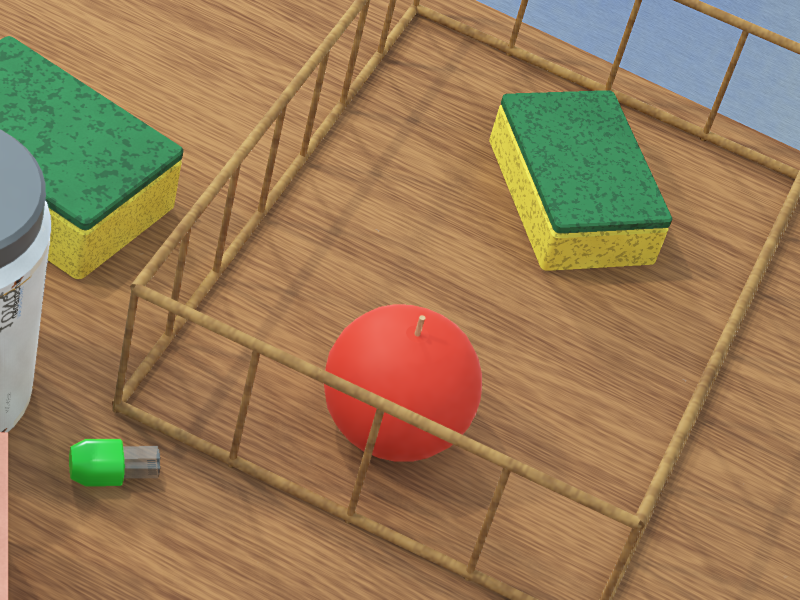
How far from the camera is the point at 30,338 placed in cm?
88.6

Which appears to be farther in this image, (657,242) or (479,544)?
(657,242)

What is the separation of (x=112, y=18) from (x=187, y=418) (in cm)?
25.9

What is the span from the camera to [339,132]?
1087 mm

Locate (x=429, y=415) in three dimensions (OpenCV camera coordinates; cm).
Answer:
(1.2, 4.7, 91.2)

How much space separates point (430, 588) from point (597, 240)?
21.1cm

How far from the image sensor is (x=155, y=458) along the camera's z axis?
910 mm

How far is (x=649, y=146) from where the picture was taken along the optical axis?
3.692 ft

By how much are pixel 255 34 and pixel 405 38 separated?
0.258 ft

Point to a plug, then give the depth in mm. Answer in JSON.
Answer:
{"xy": [111, 462], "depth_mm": 903}

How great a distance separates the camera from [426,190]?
107.1 centimetres

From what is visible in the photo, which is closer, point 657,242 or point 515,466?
point 515,466

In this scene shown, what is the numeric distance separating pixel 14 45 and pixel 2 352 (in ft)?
0.69

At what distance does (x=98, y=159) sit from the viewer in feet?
3.24

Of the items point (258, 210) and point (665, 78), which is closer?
point (258, 210)

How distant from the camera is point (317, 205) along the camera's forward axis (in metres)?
1.05

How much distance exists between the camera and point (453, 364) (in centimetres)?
91.8

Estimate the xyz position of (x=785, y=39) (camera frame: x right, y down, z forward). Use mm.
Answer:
(187, -126, 1079)
